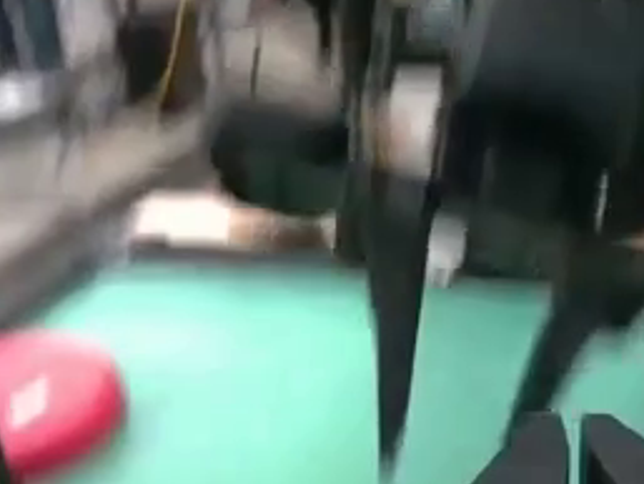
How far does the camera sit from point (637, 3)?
0.226 m

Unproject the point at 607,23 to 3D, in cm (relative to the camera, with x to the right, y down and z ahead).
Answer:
(8.0, -6.2, 22.3)

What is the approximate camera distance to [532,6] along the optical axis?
22.6 cm

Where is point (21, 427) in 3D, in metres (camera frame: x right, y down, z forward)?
(-0.177, 0.114, 0.532)

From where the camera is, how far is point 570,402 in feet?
1.691

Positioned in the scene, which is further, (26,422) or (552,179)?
(26,422)

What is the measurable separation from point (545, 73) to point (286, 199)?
0.324 feet

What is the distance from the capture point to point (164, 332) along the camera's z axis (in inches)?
26.90

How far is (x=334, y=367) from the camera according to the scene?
0.608 metres

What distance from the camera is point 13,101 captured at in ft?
14.088

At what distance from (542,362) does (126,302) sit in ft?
1.770

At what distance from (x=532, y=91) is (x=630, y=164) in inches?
1.34

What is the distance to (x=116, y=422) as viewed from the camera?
0.567 m

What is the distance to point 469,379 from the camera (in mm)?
567

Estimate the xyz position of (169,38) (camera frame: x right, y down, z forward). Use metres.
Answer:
(-0.738, -1.022, 4.475)

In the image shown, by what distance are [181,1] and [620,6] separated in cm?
448.5

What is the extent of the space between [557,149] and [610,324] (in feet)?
0.218

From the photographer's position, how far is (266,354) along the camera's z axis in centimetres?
63.5

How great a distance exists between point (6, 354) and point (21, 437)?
111mm
